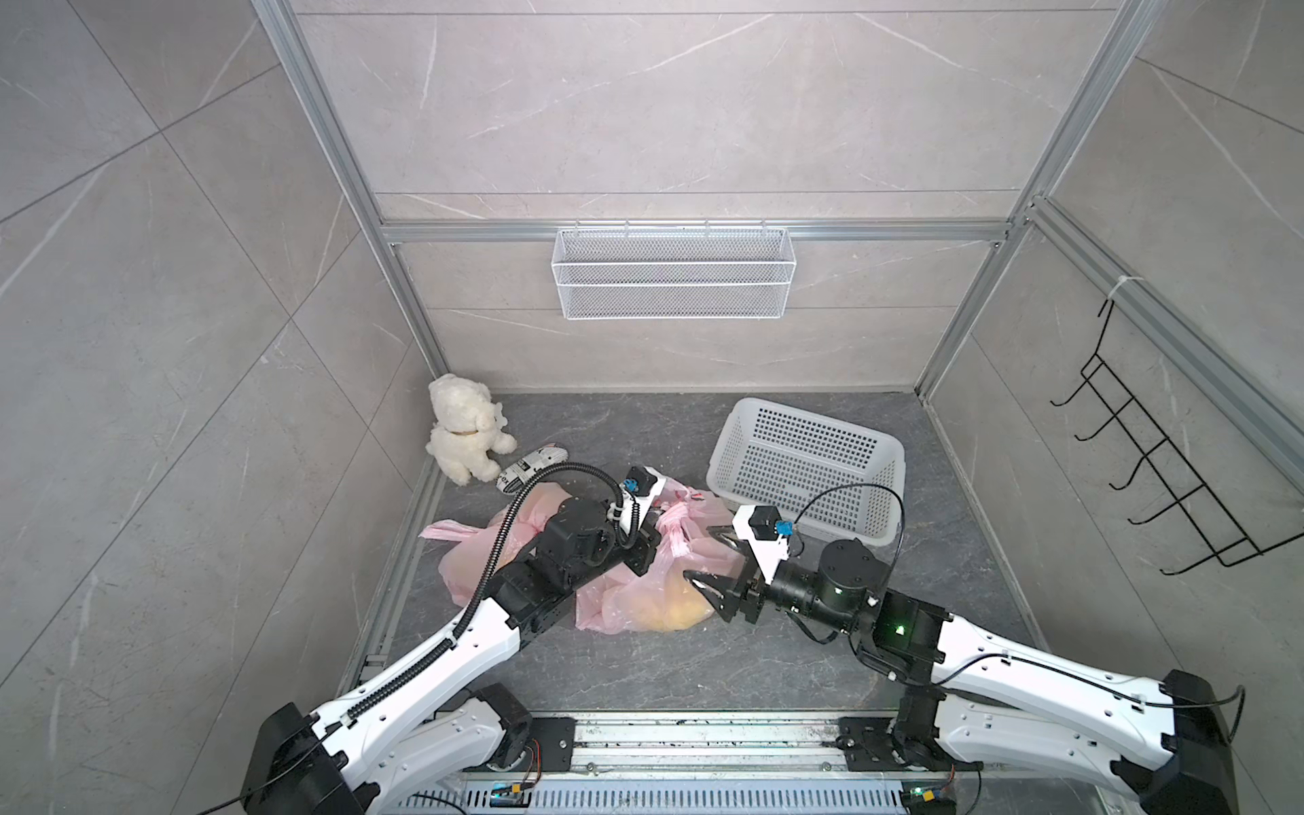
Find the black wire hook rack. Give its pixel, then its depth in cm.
(1229, 543), 59.1 cm
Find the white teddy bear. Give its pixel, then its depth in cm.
(466, 438), 99.7 cm
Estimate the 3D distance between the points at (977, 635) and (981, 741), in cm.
18.0
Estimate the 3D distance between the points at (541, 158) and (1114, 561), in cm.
112.3
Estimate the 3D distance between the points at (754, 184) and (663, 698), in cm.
89.2
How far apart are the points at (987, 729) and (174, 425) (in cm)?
101.1
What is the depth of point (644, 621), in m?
0.794
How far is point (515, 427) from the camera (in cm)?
116.7
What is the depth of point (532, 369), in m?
1.226
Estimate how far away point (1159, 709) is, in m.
0.426
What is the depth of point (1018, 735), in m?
0.557
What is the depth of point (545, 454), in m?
1.065
